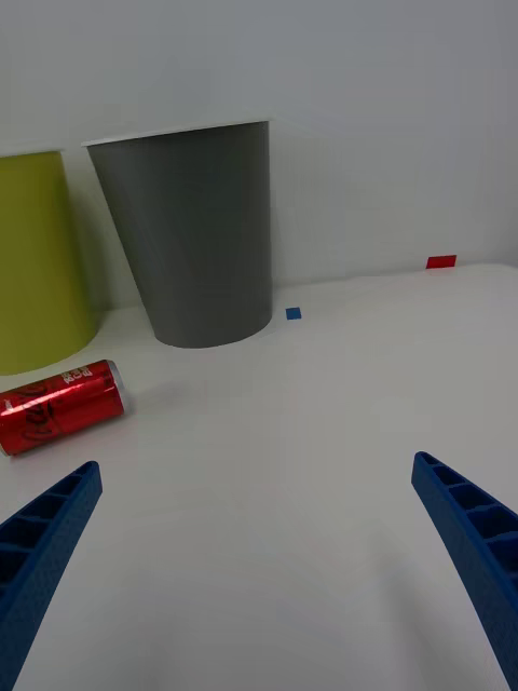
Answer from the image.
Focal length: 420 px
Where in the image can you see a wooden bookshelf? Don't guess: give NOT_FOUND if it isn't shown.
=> NOT_FOUND
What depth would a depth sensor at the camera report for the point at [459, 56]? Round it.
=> 0.52 m
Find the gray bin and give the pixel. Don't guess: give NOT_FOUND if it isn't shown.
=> [194, 238]
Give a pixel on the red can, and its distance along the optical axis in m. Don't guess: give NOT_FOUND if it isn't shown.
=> [58, 406], 0.35 m
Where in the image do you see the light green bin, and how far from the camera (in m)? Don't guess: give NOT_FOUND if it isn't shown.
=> [38, 263], 0.46 m
